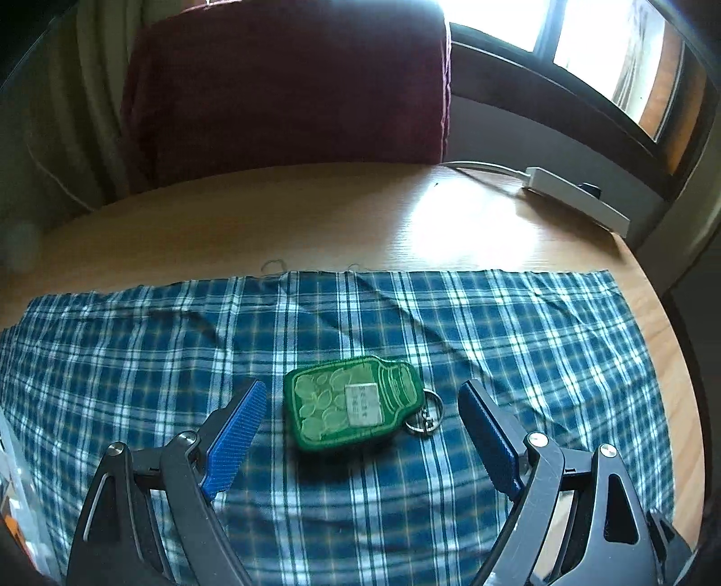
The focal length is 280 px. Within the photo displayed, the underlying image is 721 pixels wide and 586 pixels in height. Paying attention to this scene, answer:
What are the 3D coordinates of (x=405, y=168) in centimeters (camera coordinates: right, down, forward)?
(5.0, -15.1, 27.9)

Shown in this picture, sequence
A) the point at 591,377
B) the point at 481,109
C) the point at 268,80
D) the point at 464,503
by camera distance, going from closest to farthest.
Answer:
1. the point at 464,503
2. the point at 591,377
3. the point at 268,80
4. the point at 481,109

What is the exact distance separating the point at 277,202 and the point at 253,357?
148mm

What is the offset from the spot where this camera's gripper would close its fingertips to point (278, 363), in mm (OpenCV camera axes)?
(-46, -1, 17)

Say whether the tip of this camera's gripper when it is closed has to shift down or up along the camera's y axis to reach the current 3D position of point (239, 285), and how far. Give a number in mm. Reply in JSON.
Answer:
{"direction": "up", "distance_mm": 48}

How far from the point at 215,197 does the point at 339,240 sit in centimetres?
14.5

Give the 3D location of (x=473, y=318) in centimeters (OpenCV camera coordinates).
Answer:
(7.5, 0.9, 17.1)

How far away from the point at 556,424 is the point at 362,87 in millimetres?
334

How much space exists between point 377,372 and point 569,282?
19.6 cm

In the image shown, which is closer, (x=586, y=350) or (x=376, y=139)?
(x=586, y=350)

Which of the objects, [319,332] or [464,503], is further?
[319,332]

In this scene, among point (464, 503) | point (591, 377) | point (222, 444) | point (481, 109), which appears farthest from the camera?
point (481, 109)

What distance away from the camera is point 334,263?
192 millimetres

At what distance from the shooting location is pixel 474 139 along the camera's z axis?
1.474 ft

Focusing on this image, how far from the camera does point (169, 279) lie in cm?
17.6

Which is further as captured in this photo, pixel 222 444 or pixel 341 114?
pixel 341 114

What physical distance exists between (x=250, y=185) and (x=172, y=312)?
0.515 ft

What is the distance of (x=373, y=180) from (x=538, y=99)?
472 millimetres

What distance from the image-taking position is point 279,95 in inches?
8.76

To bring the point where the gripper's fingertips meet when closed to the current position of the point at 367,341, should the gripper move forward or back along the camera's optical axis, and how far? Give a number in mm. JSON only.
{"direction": "forward", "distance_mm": 29}

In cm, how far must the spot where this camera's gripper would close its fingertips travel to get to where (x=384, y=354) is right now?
2.9

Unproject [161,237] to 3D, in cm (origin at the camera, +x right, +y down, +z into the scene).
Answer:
(-18.1, -6.1, 20.1)

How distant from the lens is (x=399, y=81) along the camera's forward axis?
21.4 cm

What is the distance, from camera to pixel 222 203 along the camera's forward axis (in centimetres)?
22.9

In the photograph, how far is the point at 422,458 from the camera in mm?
125

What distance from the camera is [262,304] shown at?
0.556 ft

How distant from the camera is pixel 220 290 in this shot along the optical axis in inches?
6.81
